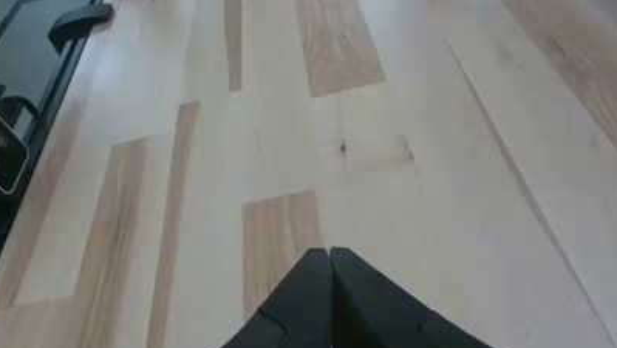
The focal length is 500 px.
(1) Distance of pixel (320, 65) from the lens? Give it in centimetres.
Solution: 32.9 centimeters
(2) how far is pixel (402, 42) from pixel (10, 110) in real life
Give it in centimetres.
Solution: 26.1 centimeters
(3) Need depth of pixel (10, 110) from the camera. Give it in centimetres.
Solution: 31.9 centimeters
